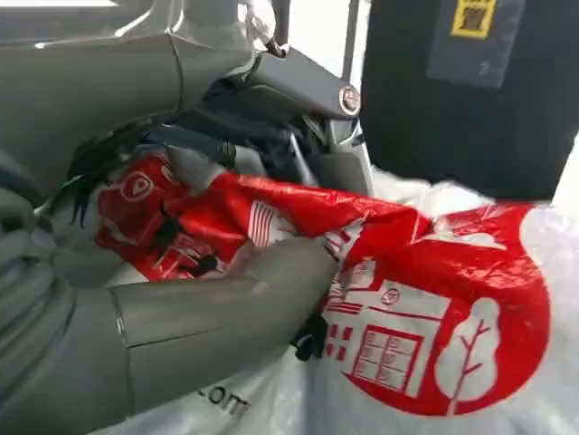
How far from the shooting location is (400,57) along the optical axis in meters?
0.26

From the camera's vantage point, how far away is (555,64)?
21.7 cm

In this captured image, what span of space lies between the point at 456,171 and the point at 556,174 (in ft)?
0.21

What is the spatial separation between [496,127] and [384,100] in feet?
0.27

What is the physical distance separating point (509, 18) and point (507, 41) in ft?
0.04

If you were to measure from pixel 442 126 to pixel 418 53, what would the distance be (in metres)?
0.05

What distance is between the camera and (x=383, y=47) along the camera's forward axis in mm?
268

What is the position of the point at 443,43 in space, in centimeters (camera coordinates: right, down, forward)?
(10.1, -11.4, 24.5)

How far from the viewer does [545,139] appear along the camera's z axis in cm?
23.5

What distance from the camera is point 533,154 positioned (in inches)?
9.52

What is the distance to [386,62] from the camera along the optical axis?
27.0 cm

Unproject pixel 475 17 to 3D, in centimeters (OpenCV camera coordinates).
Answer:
(11.6, -12.5, 23.1)

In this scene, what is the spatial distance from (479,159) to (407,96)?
0.221ft

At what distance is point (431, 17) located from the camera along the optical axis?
0.799 feet

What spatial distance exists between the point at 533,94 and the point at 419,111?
73mm

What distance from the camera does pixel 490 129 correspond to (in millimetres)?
250

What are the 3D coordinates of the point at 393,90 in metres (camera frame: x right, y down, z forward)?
(0.076, -0.092, 0.275)

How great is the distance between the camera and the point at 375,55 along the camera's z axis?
273 mm
